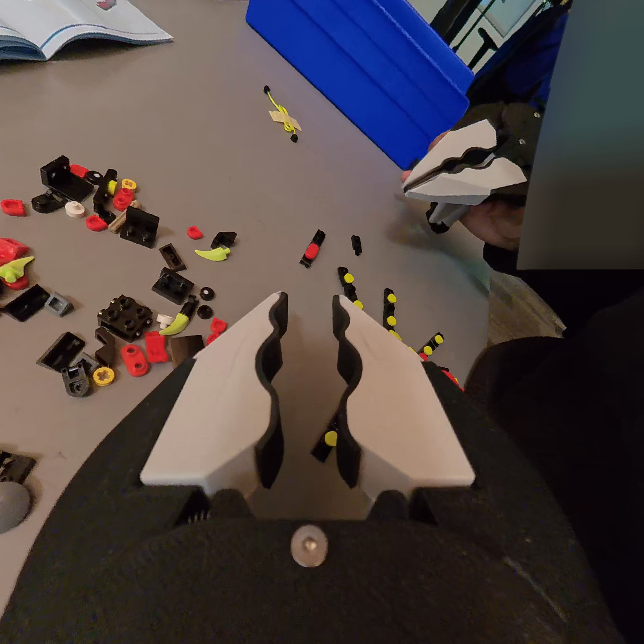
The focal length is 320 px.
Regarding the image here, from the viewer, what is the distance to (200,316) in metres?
0.173

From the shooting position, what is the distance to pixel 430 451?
0.069m

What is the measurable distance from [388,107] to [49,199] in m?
0.379

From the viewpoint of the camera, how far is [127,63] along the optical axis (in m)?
0.243

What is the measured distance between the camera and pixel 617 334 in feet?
0.713

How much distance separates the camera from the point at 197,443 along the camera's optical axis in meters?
0.069

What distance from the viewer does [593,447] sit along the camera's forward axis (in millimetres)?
192

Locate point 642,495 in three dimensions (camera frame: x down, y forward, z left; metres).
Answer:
(0.085, 0.155, -0.155)

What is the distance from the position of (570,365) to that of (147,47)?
16.75 inches

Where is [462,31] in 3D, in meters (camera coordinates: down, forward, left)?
(-3.294, 3.769, -1.587)

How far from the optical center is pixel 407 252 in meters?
0.339

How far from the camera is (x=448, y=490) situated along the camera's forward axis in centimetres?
6.2

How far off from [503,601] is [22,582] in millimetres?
74

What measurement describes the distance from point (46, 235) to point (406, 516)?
0.629ft

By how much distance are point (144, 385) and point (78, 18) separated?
260 millimetres

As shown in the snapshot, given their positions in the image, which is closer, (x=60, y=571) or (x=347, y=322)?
(x=60, y=571)

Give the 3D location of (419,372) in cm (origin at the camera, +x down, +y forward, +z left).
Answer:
(1.5, 9.1, -2.7)

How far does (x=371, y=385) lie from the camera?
0.086 meters

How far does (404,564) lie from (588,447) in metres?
0.214
